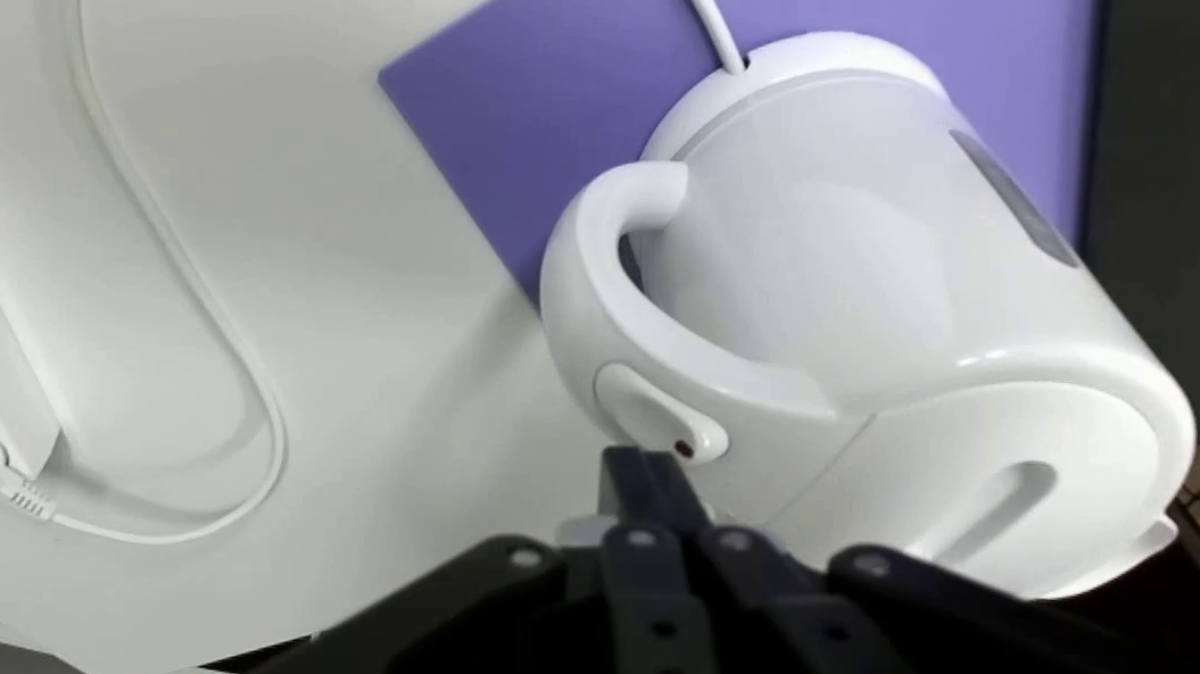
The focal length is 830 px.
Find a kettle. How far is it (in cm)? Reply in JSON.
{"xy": [819, 251], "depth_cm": 23.9}
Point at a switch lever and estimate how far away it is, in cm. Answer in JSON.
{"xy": [652, 413], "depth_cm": 22.1}
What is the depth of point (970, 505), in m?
0.23
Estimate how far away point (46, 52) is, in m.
0.31
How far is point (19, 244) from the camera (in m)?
0.37
